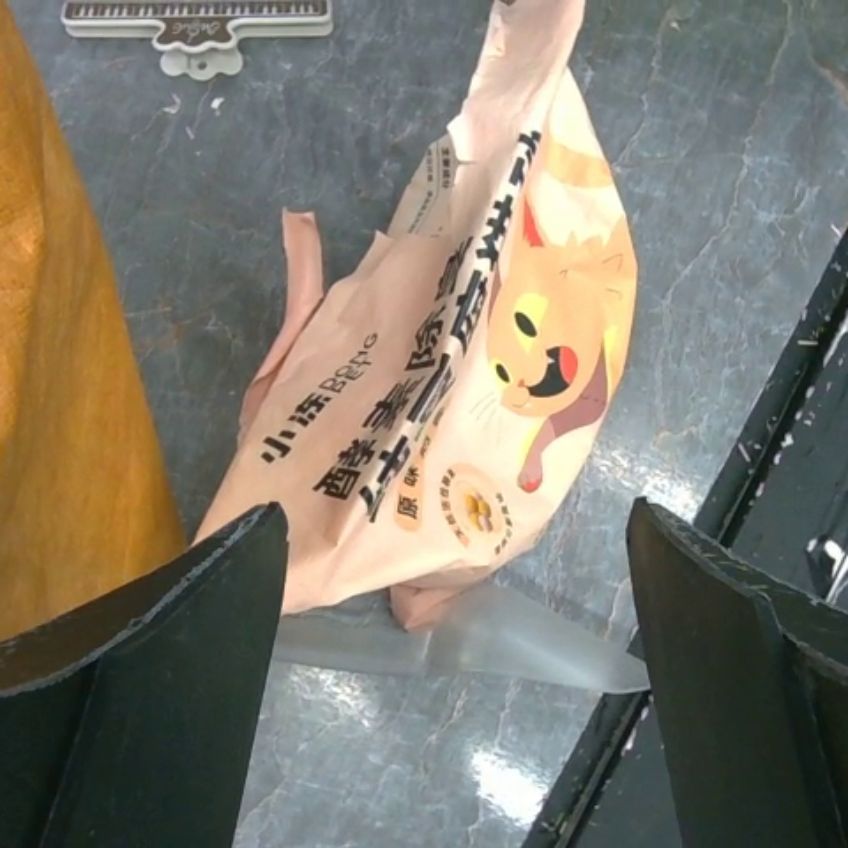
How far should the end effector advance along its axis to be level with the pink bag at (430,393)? 8.6 centimetres
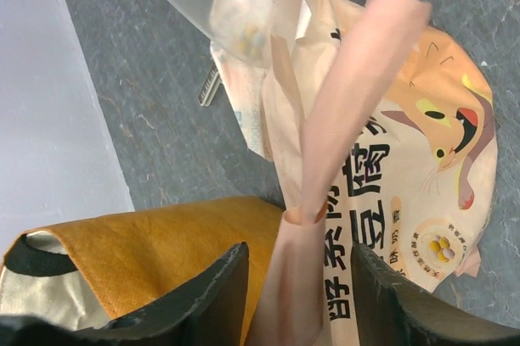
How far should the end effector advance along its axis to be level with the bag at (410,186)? 5.6 centimetres
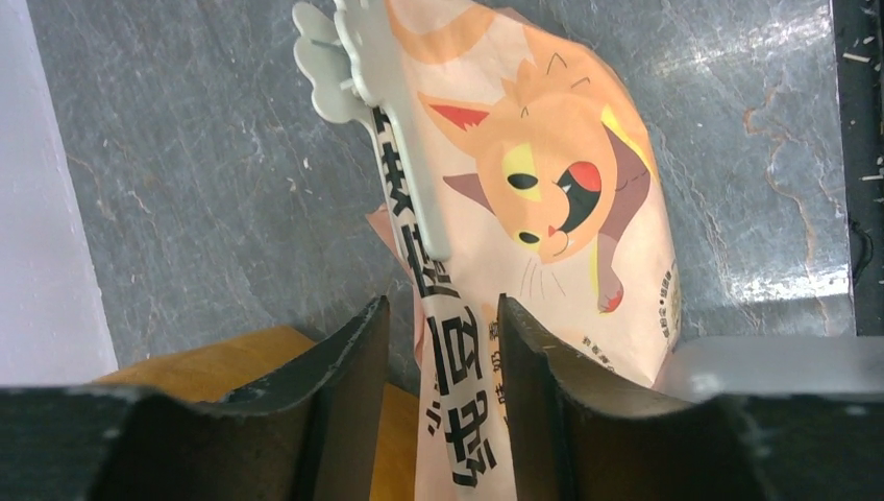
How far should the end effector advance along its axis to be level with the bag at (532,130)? 8.5 centimetres
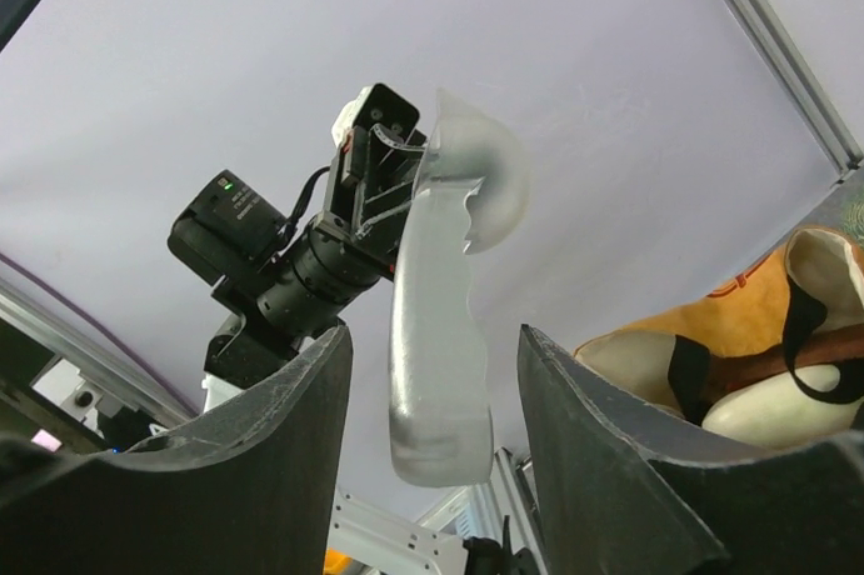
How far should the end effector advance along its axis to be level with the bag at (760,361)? 15.9 centimetres
